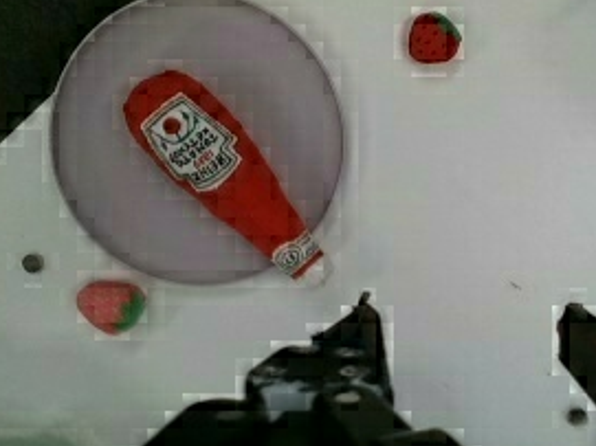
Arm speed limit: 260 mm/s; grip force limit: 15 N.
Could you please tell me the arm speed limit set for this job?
The arm speed limit is 260 mm/s.

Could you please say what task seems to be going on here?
A robot gripper seems to be picking up or placing items on or around a plate.

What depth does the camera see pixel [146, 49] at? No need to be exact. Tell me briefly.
The depth is 53 cm.

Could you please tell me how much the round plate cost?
I'm sorry, but the photo can't tell me what the plate cost.

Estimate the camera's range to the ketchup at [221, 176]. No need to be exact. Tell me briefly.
I'd say 51 cm.

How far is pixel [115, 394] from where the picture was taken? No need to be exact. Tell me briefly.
Depth: 58 cm.

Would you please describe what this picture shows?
The picture shows a red ketchup bottle lying on a round greyish plate, with two strawberry-like objects on the white surface nearby and dark gripper parts at the bottom and right edges.

